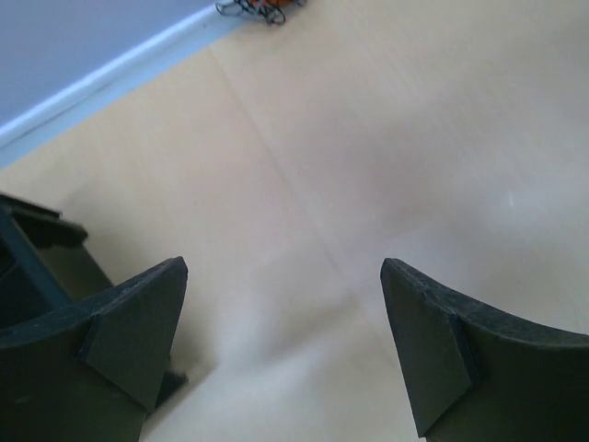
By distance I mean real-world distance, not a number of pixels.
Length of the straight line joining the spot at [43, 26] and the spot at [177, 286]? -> Around 25.9 cm
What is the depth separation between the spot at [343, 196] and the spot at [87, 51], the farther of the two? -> Around 4.1 cm
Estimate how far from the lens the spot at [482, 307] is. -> Around 9.2 cm
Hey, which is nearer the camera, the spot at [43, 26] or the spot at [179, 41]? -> The spot at [43, 26]
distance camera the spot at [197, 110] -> Around 29.2 cm
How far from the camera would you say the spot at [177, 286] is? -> Around 14.1 cm
